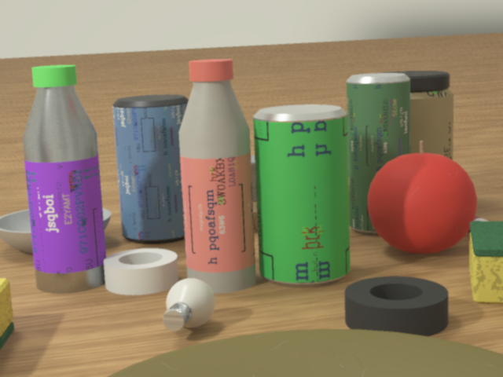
distance from camera to the bulb at (189, 305): 516 mm
the spot at (348, 51) distance to camera: 3933 mm
camera range to the spot at (317, 211): 589 mm
the spot at (41, 304) camera depth: 592 mm
camera-to-bottle at (217, 181) distance: 584 mm
distance camera to the spot at (438, 143): 786 mm
camera proximity the spot at (475, 290) vs the spot at (379, 64): the spot at (475, 290)
distance the spot at (348, 51) to the bulb at (189, 305): 3520 mm
